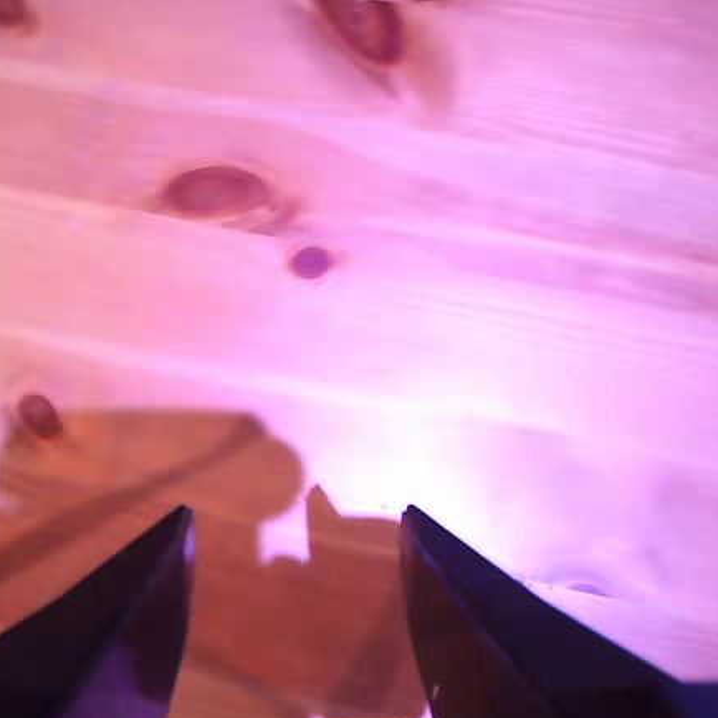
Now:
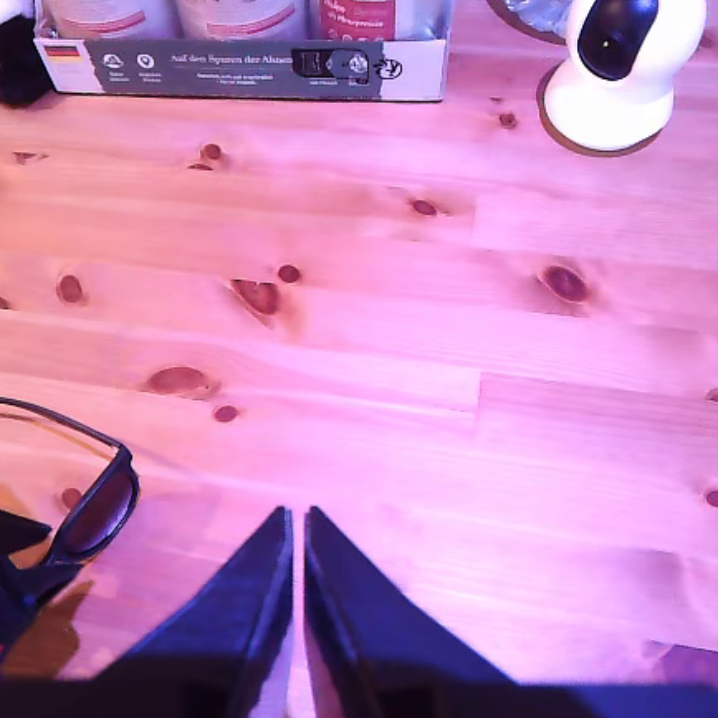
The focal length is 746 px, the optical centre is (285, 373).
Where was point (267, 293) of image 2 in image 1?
[380, 21]
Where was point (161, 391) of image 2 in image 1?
[188, 213]
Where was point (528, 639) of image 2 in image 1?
out of view
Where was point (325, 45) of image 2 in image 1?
out of view
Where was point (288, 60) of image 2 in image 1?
out of view
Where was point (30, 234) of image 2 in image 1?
out of view
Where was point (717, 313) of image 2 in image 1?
out of view
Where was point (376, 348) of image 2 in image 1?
[589, 141]
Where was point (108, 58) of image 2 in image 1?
out of view
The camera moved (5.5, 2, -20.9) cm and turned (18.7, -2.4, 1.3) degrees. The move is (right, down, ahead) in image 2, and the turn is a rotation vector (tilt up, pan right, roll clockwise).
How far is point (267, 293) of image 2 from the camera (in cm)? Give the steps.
Match in image 1: (380, 21)
Lens distortion: small
Without the rotation = (380, 21) rotated by (-18.7, 2.4, -1.3) degrees = (397, 284)
Parallax in x = 397 - 267 = 130 px
Pixels from centre = 397 - 285 = 112 px
Depth = (focal length * move right - pixels from centre * move ahead) / parallax = (746 * 5.5 - 112 * (-20.9)) / 130 = (4103 - (-2340.8)) / 130 = 6443.8 / 130 = 49.6 cm
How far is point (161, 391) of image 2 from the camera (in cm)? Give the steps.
Match in image 1: (188, 213)
Lens distortion: small
Without the rotation = (188, 213) rotated by (-18.7, 2.4, -1.3) degrees = (220, 461)
Parallax in y = 461 - 391 = 70 px
Pixels from centre = 461 - 373 = 88 px
Depth = (focal length * move down - pixels from centre * move ahead) / parallax = (746 * 2 - 88 * (-20.9)) / 70 = (1492 - (-1839.2)) / 70 = 3331.2 / 70 = 47.6 cm
